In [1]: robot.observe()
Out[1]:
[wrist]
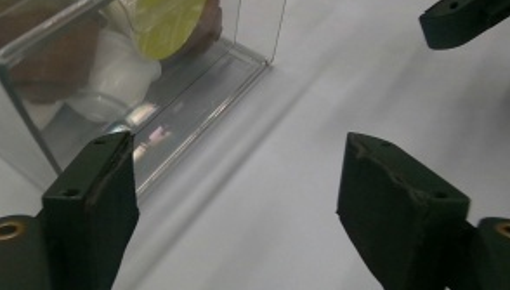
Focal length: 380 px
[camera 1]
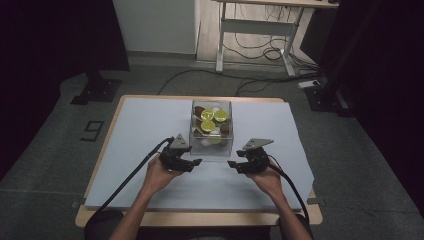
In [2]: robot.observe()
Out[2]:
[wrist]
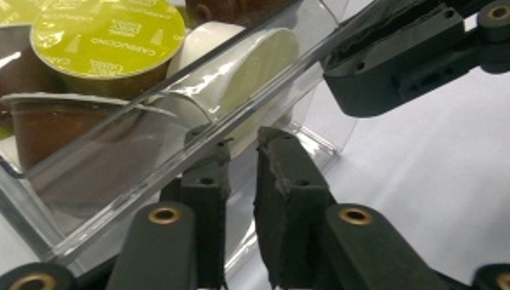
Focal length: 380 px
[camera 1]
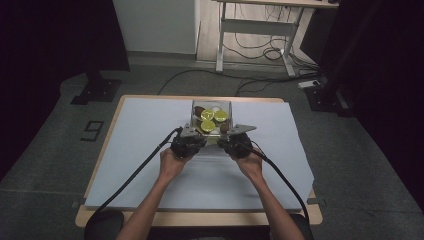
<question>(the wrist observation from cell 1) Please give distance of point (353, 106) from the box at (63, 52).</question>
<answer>171 millimetres</answer>
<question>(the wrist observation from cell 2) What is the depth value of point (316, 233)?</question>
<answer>74 millimetres</answer>
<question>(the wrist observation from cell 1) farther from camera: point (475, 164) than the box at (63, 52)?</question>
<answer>yes</answer>
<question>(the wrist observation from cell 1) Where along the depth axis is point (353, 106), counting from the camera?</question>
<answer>241 millimetres</answer>
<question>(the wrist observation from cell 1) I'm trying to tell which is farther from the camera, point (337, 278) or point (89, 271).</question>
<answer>point (337, 278)</answer>
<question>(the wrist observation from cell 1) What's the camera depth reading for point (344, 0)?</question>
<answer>308 millimetres</answer>
